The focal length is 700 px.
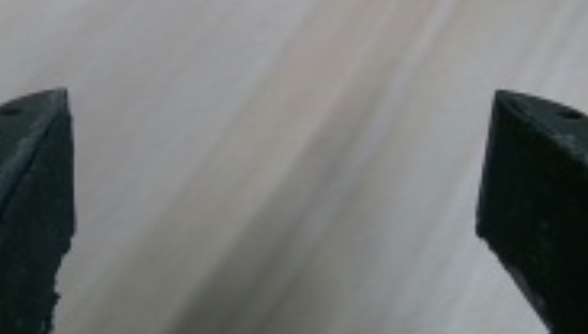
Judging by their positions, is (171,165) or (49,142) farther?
(171,165)

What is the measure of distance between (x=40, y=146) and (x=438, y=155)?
0.10m

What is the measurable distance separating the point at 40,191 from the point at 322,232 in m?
0.07

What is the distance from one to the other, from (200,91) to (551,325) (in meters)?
0.08

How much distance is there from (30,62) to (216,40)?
0.131 feet

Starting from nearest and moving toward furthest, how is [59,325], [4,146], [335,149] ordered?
[4,146]
[59,325]
[335,149]

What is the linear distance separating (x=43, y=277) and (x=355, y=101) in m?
0.09

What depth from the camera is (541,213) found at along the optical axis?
88 mm

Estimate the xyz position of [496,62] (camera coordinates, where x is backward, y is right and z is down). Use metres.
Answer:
(-0.161, 0.045, -0.024)

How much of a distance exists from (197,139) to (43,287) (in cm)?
6.7

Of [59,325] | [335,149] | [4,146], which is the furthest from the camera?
[335,149]

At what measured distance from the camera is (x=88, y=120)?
5.46 inches

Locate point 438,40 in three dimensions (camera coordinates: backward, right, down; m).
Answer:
(-0.160, 0.032, -0.029)

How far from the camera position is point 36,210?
0.07m

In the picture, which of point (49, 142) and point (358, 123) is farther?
point (358, 123)

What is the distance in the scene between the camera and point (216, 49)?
0.15 m

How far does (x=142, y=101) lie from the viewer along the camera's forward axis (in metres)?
0.14

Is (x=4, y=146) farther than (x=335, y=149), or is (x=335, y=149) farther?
(x=335, y=149)

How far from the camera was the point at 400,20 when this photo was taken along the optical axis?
0.523ft

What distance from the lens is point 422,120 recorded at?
0.15 m

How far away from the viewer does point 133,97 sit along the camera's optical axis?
14.2cm

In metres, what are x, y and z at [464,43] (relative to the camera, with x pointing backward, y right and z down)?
(-0.161, 0.038, -0.028)

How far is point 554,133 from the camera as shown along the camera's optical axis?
0.09 metres
